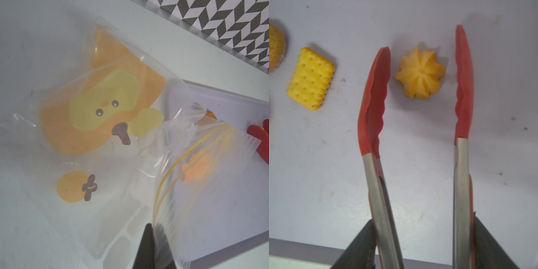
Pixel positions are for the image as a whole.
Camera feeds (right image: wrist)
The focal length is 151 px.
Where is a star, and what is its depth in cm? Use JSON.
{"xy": [419, 76], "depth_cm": 13.4}
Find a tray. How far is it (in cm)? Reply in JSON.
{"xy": [303, 187], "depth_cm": 17.7}
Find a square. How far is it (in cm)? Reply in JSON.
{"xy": [311, 78], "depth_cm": 14.8}
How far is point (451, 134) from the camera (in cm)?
15.4
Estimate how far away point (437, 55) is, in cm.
14.4
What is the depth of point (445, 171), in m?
0.160
